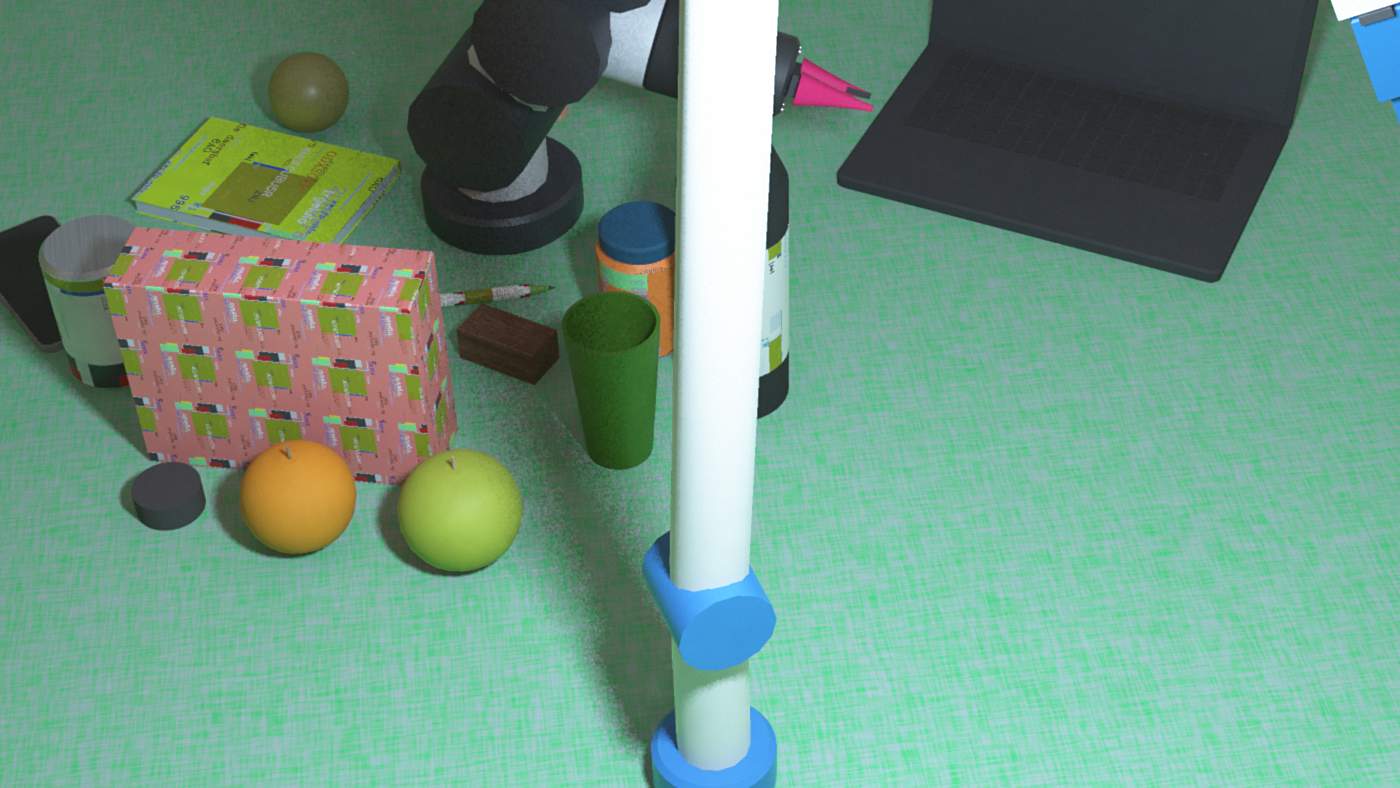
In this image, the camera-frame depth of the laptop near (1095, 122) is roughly 6.0ft.
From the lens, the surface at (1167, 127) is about 5.9ft away.
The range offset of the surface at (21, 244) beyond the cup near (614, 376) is 0.9ft.
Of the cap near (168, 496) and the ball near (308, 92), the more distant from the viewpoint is the ball.
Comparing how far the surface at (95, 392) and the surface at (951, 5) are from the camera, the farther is the surface at (951, 5).
